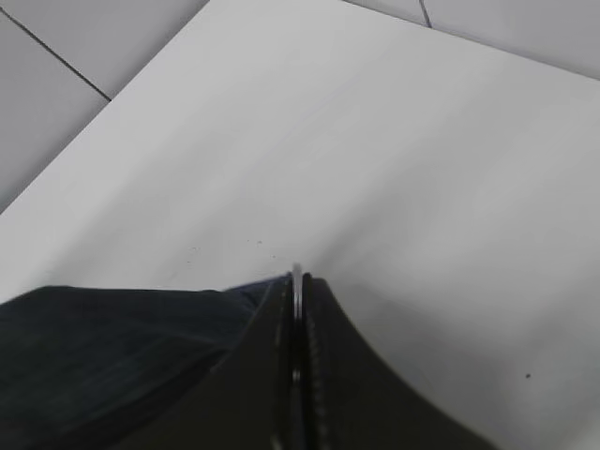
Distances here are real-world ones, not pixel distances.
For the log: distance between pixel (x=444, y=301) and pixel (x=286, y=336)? approximately 227 millimeters
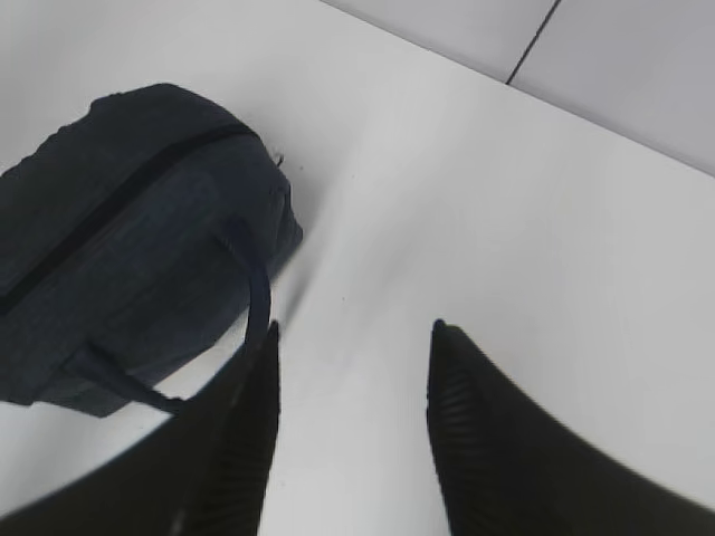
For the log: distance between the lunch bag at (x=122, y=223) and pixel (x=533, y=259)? approximately 360 millimeters
